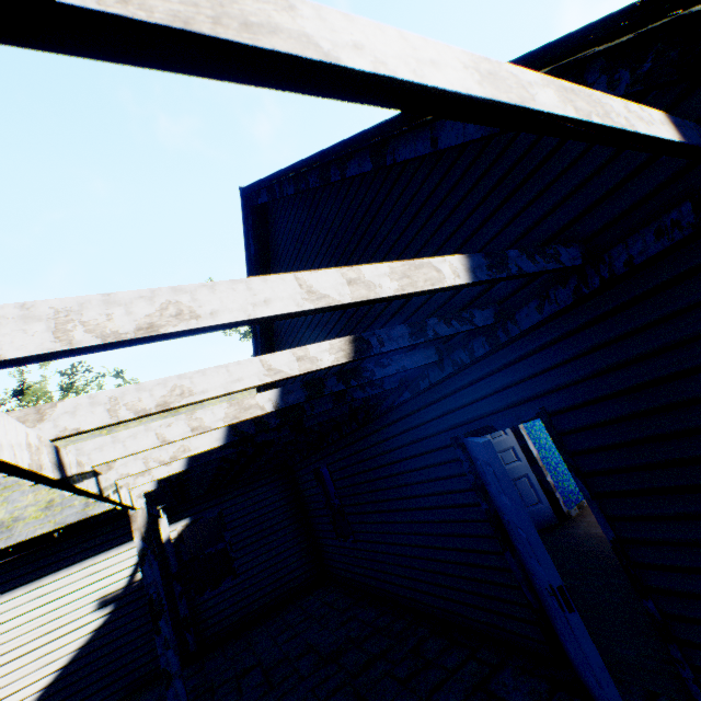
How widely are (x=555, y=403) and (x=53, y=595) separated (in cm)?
967

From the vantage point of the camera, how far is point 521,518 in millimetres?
2570

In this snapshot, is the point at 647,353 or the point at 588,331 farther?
the point at 588,331

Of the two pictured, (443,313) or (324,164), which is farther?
(324,164)

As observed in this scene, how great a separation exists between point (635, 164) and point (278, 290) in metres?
2.28

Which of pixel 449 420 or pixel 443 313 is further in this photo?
pixel 449 420

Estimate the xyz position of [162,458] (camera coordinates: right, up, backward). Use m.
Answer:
(-1.60, -0.92, -2.99)

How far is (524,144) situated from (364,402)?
11.1ft

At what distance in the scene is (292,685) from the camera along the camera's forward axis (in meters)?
4.84

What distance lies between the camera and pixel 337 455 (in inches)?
262

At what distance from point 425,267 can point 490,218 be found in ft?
5.54

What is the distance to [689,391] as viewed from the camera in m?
2.08

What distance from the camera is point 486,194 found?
9.59 feet

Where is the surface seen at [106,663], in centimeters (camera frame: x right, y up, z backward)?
(-476, -610, -684)

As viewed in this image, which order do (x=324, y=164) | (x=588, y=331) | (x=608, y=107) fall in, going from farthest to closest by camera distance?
(x=324, y=164), (x=588, y=331), (x=608, y=107)

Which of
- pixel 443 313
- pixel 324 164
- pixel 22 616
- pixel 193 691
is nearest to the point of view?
pixel 443 313

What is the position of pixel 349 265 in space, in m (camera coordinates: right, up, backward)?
(-0.01, 1.19, -4.92)

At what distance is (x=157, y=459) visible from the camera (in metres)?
2.97

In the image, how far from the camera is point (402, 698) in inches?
148

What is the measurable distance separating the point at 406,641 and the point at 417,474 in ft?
7.59

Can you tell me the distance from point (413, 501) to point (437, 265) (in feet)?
13.1

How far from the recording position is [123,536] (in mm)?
7727

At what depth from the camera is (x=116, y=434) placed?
2260mm
